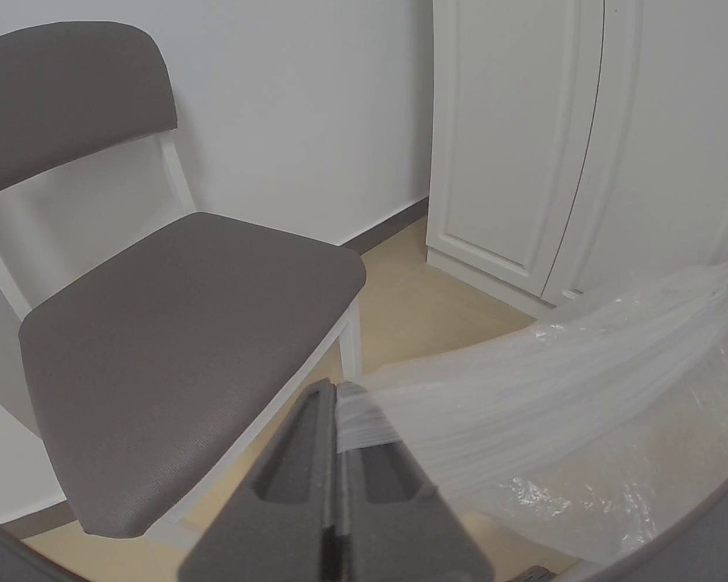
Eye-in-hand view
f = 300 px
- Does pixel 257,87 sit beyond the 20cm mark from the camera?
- yes
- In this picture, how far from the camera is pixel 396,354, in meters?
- Depth: 0.795m.
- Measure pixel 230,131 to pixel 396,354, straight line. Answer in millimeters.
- About 676mm.
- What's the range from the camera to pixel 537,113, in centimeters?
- Close to 53.6cm.
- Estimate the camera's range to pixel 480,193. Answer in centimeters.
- Approximately 75.6cm.
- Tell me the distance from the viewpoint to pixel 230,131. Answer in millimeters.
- Maybe 563mm.
